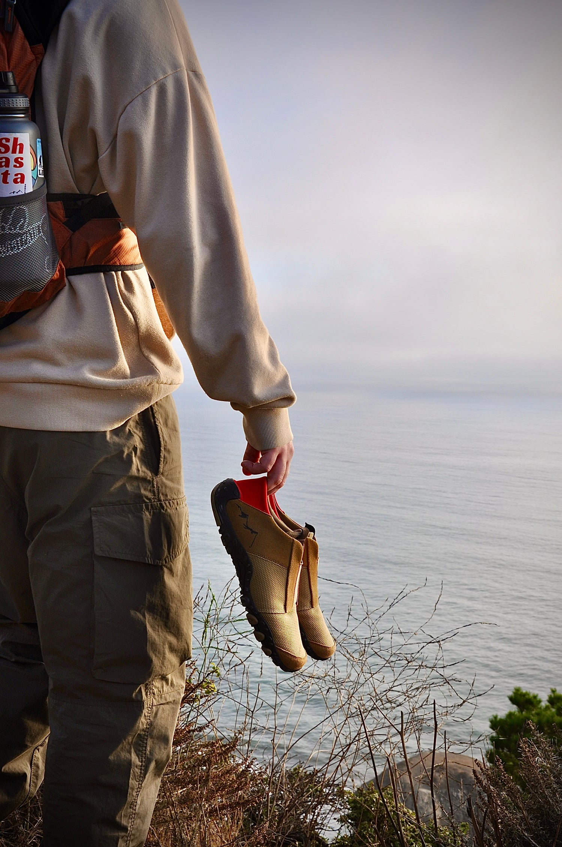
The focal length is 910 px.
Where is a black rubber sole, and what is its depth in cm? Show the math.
Pixel: (241, 566)
Endpoints: (216, 486), (287, 672)
Size in pixels = √((287 − 216)² + (672 − 486)²) = 199 px
True size ≈ 30.0 cm
Depth = focal length × true size / size in pixels = 910 × 30.0 / 199 = 137.2 cm
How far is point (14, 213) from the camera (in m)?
1.186
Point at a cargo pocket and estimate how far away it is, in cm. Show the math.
Pixel: (141, 589)
Endpoints: (137, 683), (144, 503)
Size in pixels = √((144 − 137)² + (683 − 503)²) = 180 px
True size ≈ 24.4 cm
Depth = focal length × true size / size in pixels = 910 × 24.4 / 180 = 123.4 cm
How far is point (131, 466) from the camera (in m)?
1.255
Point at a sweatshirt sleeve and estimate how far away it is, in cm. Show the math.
Pixel: (197, 247)
Endpoints: (143, 90), (265, 446)
Size in pixels = √((265 − 143)² + (446 − 90)²) = 376 px
True size ≈ 51.5 cm
Depth = focal length × true size / size in pixels = 910 × 51.5 / 376 = 124.6 cm
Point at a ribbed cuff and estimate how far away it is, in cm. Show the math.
Pixel: (266, 428)
Endpoints: (244, 422), (292, 433)
Size in pixels = √((292 − 244)² + (433 − 422)²) = 49 px
True size ≈ 7.1 cm
Depth = focal length × true size / size in pixels = 910 × 7.1 / 49 = 131.9 cm
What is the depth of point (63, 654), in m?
1.237
